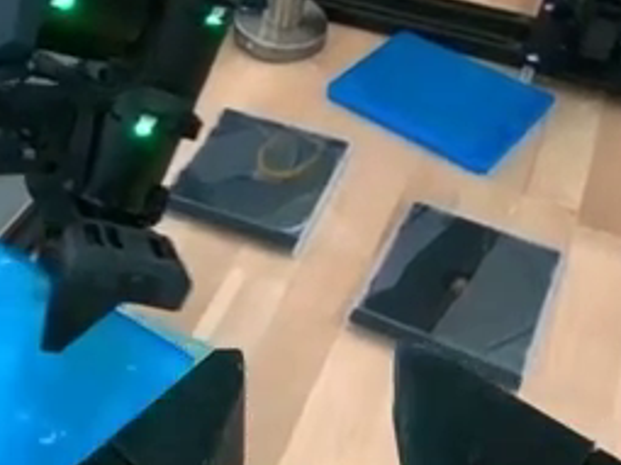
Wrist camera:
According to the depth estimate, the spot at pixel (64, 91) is 35.2 centimetres from the camera.
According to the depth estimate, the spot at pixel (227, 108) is 74.4 centimetres from the camera.
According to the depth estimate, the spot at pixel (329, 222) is 65.2 centimetres from the camera.
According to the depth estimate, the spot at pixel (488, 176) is 71.1 centimetres from the camera.
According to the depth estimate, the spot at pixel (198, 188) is 65.8 centimetres from the camera.
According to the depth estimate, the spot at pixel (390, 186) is 69.0 centimetres from the camera.
